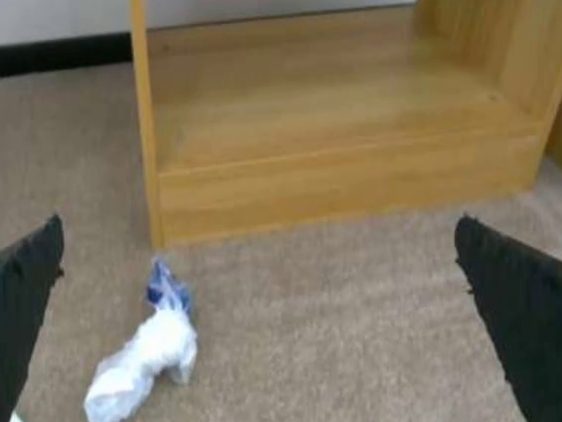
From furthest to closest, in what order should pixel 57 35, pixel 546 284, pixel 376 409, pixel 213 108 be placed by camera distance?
pixel 57 35, pixel 213 108, pixel 376 409, pixel 546 284

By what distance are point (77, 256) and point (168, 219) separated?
13.1 centimetres

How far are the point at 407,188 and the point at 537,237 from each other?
0.173m

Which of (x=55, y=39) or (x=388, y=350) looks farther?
(x=55, y=39)

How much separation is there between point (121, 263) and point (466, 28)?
24.43 inches

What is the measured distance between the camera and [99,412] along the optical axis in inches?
16.84

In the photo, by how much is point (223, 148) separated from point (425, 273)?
28.2cm

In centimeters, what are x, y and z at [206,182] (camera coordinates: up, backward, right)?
(2.7, -61.0, -9.7)

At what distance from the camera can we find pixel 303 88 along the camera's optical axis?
0.750m

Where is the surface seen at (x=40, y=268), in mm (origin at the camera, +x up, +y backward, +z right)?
(-10, -103, -55)

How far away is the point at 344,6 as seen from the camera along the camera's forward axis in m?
1.100

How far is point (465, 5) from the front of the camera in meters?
0.839

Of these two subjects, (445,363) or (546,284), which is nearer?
(546,284)

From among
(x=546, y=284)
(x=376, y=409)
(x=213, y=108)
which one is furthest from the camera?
(x=213, y=108)

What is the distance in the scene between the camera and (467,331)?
0.567 m

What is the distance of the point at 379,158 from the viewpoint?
2.175 ft

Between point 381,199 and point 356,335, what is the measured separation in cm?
18.9

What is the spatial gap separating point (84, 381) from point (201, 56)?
0.469 metres

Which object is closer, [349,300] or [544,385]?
[544,385]

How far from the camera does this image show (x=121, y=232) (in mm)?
653

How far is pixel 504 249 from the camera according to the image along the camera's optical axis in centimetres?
11.1

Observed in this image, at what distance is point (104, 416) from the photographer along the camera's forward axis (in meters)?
0.430

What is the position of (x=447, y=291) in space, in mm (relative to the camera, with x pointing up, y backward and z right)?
(-74, -608, 198)
